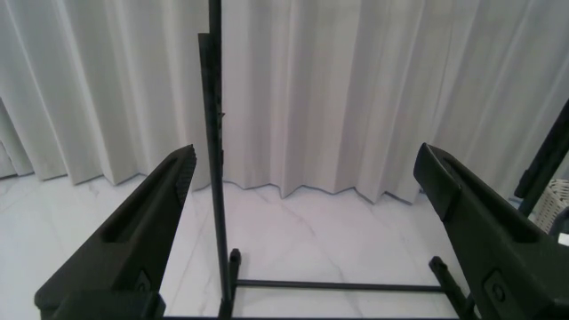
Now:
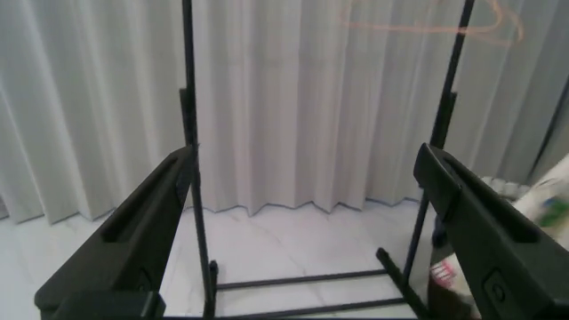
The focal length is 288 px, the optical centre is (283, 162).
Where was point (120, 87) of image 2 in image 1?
[144, 38]
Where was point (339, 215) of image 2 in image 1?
[385, 208]
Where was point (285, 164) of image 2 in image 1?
[329, 143]
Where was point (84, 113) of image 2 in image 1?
[105, 67]
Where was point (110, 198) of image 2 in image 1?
[134, 163]
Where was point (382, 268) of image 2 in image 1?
[437, 284]
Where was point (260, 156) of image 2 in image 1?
[299, 130]
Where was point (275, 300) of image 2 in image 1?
[303, 306]
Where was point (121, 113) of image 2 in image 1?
[145, 69]
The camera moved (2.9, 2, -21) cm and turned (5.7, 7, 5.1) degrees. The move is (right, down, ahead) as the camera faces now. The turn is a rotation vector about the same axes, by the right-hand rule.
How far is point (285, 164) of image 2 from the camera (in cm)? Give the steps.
Same point in image 1: (329, 143)
Lens distortion: small
Corrected for the turn = (329, 143) rotated by (-5.7, -7, -5.1) degrees = (293, 169)
Shift in x = 293 − 285 = 8 px, too small to triangulate
Depth by eye ≈ 147.8 cm
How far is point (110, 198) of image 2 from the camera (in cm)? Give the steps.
Same point in image 1: (134, 163)
Lens distortion: small
Corrected for the turn = (134, 163) rotated by (-5.7, -7, -5.1) degrees = (87, 209)
Shift in x = 87 − 110 = -23 px
Pixels from centre = 87 − 283 = -196 px
Depth = (focal length × move right − pixels from centre × move ahead) / shift = (288 × 2.9 − (-196) × (-21)) / (-23) = (835.2 − 4116) / (-23) = -3280.8 / (-23) = 142.6 cm
